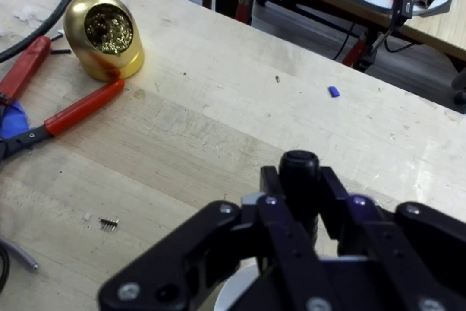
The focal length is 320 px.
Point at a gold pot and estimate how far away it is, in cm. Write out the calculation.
Position in the image: (101, 31)
Edge pixels: (70, 46), (137, 29)
Size in the image = √((137 − 70)² + (46 − 29)²) = 69 px
Real size ≈ 6.3 cm
Distance = focal length × real size ÷ size in the image = 320 × 6.3 ÷ 69 = 29.2 cm
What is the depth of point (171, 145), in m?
0.319
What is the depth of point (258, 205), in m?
0.126
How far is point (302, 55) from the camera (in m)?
0.375
